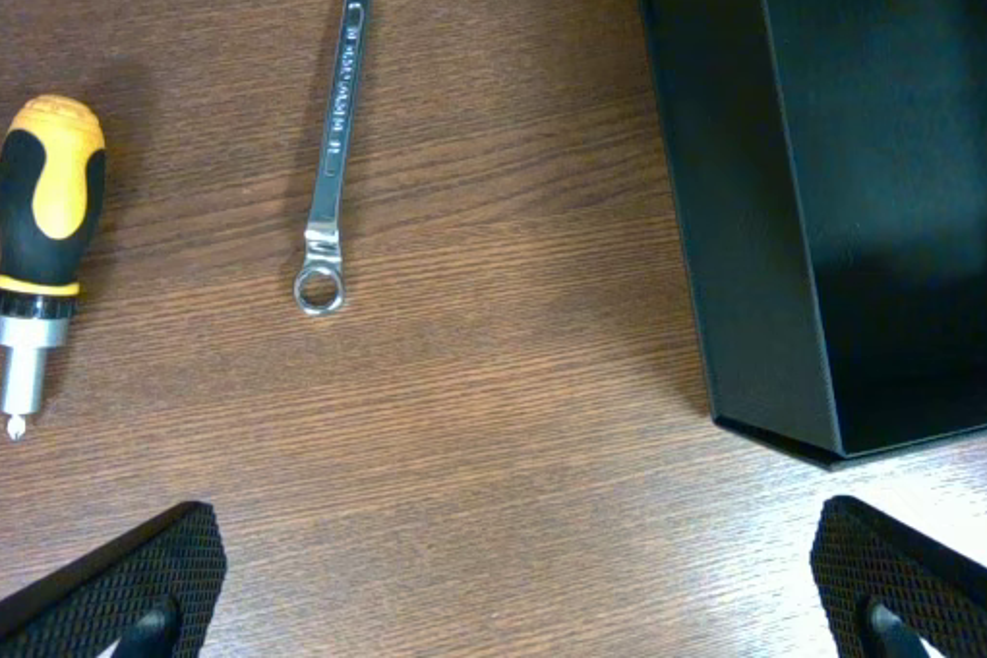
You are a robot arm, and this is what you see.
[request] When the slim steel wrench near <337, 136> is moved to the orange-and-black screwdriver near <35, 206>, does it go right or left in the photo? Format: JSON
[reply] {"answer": "left"}
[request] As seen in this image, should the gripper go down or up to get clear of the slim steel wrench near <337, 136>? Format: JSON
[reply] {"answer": "down"}
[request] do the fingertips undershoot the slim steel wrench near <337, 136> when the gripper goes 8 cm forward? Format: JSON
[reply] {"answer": true}
